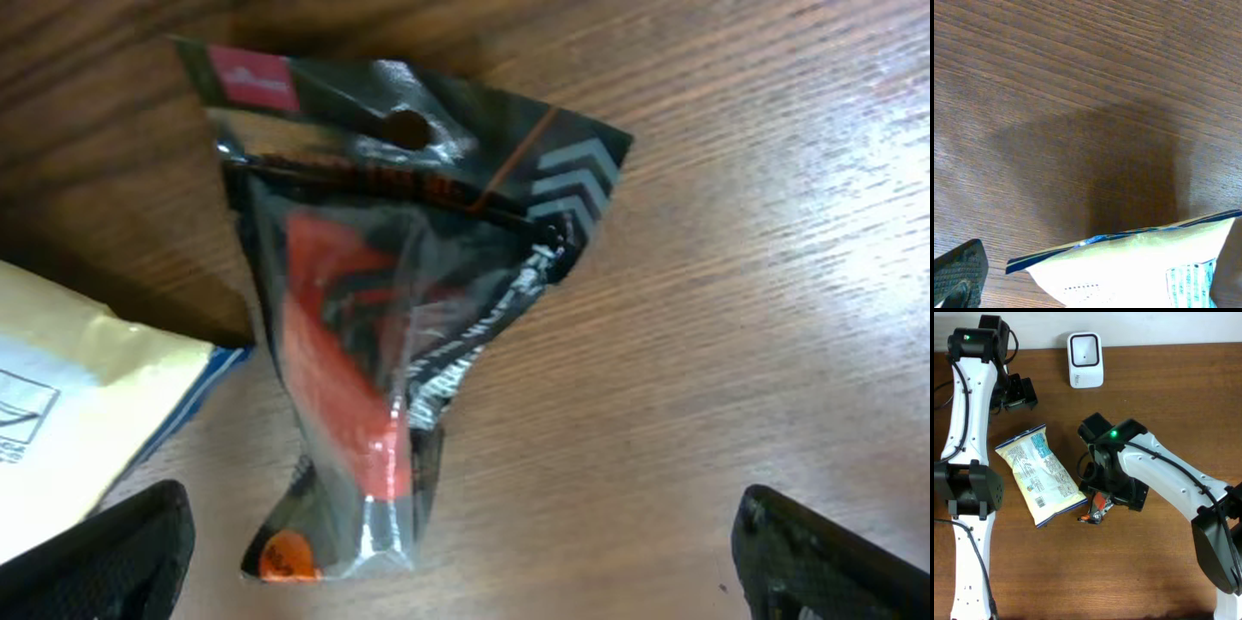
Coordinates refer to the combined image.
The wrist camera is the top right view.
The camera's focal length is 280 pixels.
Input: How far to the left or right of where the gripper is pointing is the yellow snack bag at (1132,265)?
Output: Taken left-right from the claw, the yellow snack bag at (1132,265) is located 0.005 meters right.
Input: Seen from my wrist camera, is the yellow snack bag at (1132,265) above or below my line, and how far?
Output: In the wrist camera image, the vertical offset of the yellow snack bag at (1132,265) from the gripper's pointing line is 0.057 meters down.
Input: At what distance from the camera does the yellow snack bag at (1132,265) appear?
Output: The yellow snack bag at (1132,265) sits 0.162 meters from the camera.
